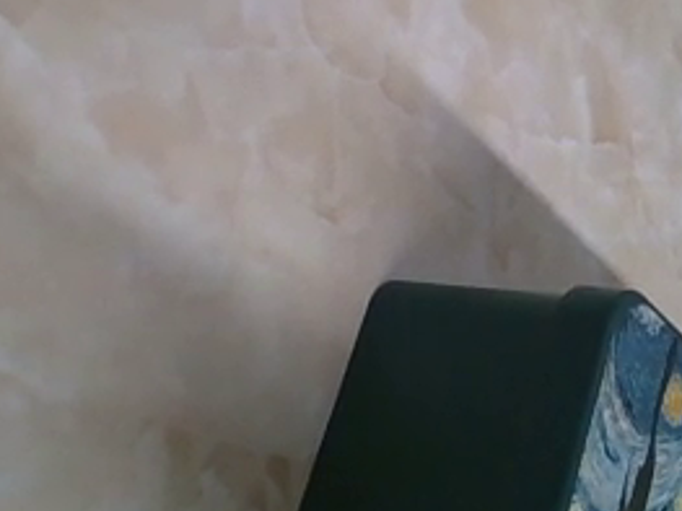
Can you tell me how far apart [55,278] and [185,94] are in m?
0.06

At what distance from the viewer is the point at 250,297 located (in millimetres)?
264

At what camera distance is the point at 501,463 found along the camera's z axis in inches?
9.80

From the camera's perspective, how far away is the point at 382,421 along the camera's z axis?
0.28m

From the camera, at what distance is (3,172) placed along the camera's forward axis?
20.9cm

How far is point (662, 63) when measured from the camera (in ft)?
1.43

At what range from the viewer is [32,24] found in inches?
8.35

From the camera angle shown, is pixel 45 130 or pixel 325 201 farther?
pixel 325 201

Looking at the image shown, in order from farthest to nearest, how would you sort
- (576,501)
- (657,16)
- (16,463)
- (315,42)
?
(657,16) > (315,42) > (576,501) > (16,463)

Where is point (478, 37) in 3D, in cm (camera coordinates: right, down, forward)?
(4.5, -7.2, 33.6)

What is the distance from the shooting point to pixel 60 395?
0.22 metres

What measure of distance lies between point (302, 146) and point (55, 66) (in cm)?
7.9

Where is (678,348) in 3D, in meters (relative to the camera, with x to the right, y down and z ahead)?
(0.085, 0.023, 0.274)

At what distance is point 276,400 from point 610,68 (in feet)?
0.68

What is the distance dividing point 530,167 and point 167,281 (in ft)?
0.54

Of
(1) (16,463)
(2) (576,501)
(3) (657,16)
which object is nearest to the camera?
(1) (16,463)

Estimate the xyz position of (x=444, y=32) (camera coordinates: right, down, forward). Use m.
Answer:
(0.032, -0.071, 0.322)

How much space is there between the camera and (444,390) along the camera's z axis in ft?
0.88

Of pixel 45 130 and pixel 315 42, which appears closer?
pixel 45 130

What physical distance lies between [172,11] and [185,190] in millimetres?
44

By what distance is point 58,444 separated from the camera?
0.22 metres
